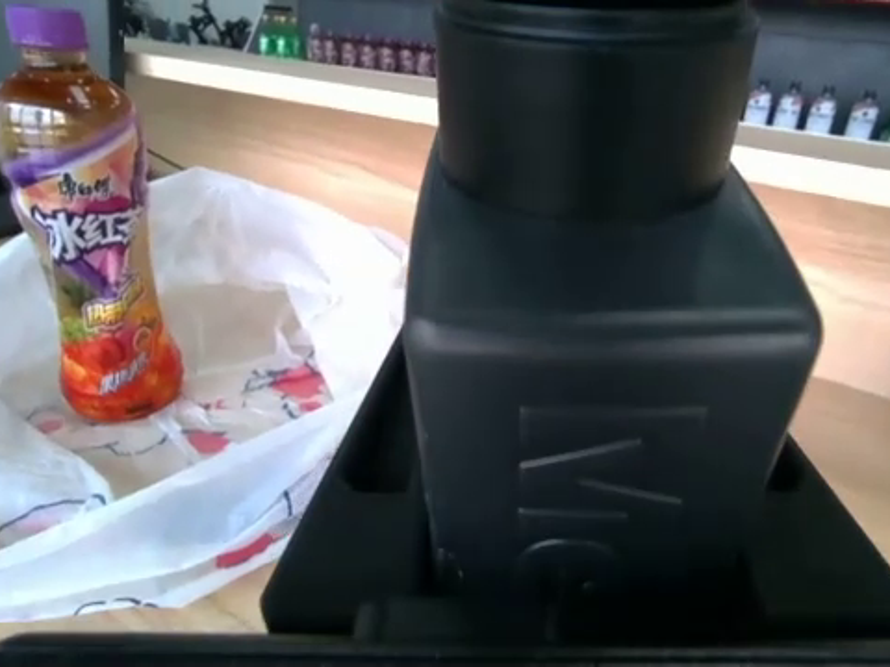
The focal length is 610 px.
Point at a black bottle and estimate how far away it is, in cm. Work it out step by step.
Location: (610, 330)
Edges: (408, 302), (811, 302)
Size in pixels = 811 - 408 = 403 px
Real size ≈ 3.6 cm
Distance = focal length * real size / size in pixels = 610 * 3.6 / 403 = 5.4 cm
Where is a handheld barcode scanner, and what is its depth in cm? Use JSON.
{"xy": [577, 512], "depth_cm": 6.5}
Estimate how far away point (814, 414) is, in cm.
44.8
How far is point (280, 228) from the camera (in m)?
0.461
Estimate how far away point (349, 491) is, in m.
0.079
